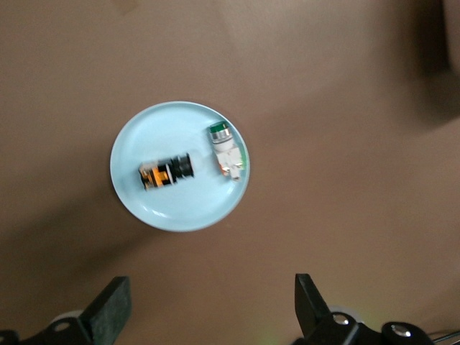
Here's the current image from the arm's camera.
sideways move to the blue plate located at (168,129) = 7.6cm left.
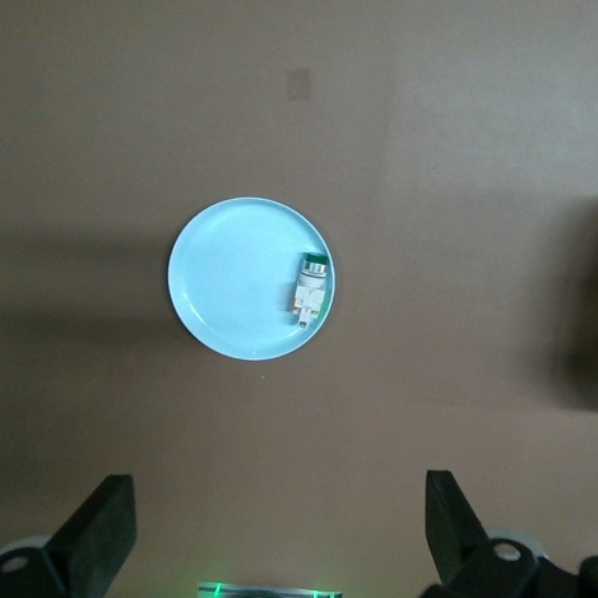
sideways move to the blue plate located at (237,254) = 7.6cm left.
